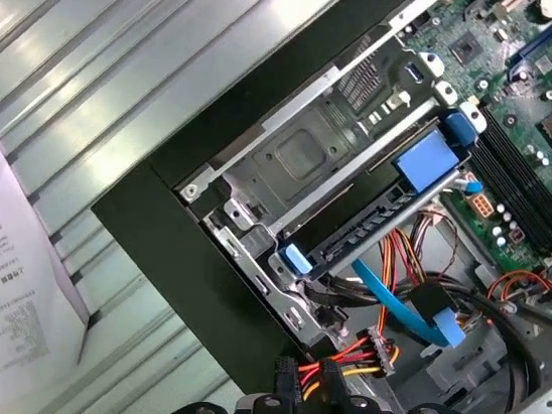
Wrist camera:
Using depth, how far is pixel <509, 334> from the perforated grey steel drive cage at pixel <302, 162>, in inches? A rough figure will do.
8 inches
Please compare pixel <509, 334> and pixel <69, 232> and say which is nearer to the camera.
pixel <509, 334>
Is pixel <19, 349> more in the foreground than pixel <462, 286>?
no
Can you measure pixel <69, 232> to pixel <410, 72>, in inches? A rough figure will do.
12 inches
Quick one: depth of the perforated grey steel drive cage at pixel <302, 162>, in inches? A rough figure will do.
14 inches
